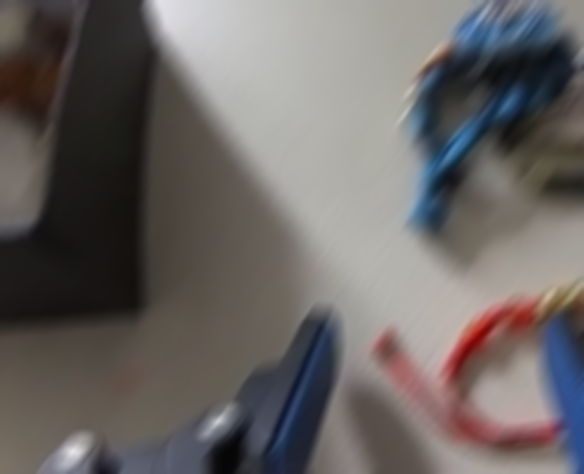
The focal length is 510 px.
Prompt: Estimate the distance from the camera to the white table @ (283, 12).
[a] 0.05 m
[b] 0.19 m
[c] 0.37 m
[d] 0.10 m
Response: b

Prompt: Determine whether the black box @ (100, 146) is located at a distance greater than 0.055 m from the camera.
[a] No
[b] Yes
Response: b

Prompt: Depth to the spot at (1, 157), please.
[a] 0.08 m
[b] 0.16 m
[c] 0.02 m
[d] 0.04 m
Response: b

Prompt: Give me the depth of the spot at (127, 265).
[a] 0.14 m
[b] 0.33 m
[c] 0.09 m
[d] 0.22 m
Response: a

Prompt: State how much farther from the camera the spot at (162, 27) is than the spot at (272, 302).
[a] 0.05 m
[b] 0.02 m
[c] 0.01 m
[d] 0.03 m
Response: a

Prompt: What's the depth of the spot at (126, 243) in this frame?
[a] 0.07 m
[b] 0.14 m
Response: b

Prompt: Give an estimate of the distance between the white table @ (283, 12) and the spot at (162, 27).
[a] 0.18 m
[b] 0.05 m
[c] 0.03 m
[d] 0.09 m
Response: b

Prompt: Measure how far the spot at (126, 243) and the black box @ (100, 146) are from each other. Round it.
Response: 0.03 m

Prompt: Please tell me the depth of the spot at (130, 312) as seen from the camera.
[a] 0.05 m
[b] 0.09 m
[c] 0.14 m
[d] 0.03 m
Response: c

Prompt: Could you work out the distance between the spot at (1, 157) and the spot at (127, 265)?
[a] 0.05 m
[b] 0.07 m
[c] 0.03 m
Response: b

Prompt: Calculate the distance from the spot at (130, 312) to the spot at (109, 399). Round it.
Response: 0.03 m

